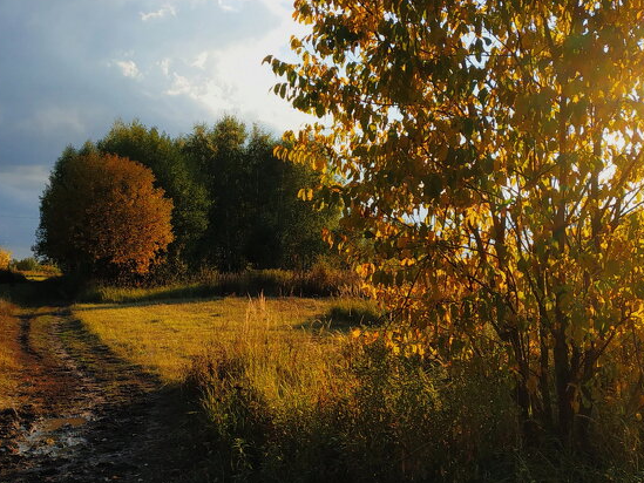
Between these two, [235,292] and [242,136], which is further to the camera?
[242,136]

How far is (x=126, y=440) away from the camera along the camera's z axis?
7.19 metres

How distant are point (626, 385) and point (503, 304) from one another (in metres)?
1.64

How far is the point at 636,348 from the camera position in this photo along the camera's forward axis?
5.60 m

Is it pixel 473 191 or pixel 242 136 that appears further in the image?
pixel 242 136

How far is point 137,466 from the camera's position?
20.7 feet

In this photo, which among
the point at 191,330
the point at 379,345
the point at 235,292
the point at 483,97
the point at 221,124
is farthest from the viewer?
the point at 221,124

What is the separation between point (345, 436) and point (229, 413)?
173 cm

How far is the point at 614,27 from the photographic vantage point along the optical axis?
14.5ft

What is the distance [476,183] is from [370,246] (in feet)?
3.94

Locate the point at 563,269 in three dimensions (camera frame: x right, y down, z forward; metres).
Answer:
(1.66, 0.18, 4.89)

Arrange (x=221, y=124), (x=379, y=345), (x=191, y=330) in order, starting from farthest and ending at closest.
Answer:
(x=221, y=124)
(x=191, y=330)
(x=379, y=345)

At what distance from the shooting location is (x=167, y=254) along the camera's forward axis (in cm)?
4365

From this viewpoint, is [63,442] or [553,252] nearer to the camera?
[553,252]

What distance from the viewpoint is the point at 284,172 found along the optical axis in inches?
1991

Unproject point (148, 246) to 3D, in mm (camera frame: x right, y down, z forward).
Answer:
(-9840, 302, 36122)

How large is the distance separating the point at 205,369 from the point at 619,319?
5.27 m

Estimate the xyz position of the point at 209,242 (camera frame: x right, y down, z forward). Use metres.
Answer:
(-8.95, 0.03, 50.93)

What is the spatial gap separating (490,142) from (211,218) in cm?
4818

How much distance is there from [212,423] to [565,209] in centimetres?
393

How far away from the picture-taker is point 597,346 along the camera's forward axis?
5.23 m

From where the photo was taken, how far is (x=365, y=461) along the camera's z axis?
17.0ft

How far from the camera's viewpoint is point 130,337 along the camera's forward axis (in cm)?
1546
